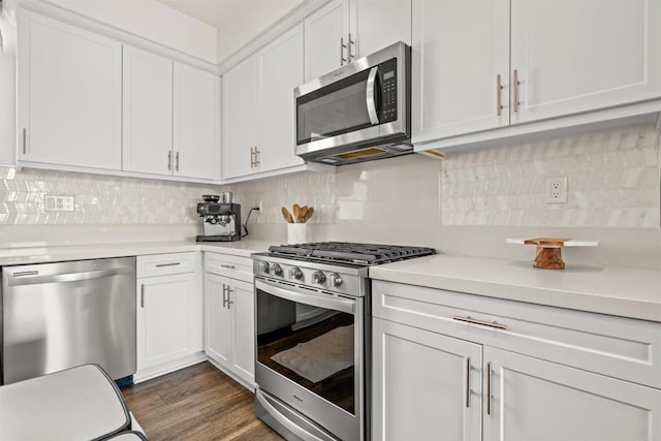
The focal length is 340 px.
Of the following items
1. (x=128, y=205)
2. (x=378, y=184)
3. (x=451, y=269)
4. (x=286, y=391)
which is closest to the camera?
(x=451, y=269)

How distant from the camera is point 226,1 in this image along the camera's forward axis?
271cm

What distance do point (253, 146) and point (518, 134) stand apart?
1879 mm

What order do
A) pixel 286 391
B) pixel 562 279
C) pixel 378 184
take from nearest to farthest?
pixel 562 279 → pixel 286 391 → pixel 378 184

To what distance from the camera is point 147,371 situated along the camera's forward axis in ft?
7.50

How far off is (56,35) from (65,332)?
187 cm

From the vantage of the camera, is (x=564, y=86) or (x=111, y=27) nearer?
(x=564, y=86)

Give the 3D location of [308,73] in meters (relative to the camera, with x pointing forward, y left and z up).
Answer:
(2.12, 0.14, 0.92)

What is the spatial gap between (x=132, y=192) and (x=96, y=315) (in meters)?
1.11

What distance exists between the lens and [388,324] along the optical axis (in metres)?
1.33

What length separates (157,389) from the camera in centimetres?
217

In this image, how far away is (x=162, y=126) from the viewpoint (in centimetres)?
267

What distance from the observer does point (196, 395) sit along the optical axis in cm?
210

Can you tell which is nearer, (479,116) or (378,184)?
(479,116)

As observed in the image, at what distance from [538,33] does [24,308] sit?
8.98 ft

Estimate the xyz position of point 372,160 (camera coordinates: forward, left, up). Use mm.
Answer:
(2152, -267, 382)

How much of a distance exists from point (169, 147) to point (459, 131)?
2247 millimetres

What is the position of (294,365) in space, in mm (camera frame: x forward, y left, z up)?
(1680, 177, -720)

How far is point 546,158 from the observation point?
1.50 m

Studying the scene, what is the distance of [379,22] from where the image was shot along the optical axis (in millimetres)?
1735

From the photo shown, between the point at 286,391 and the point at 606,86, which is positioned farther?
the point at 286,391

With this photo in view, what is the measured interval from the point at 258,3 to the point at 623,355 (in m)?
3.04

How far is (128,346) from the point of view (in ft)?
7.13
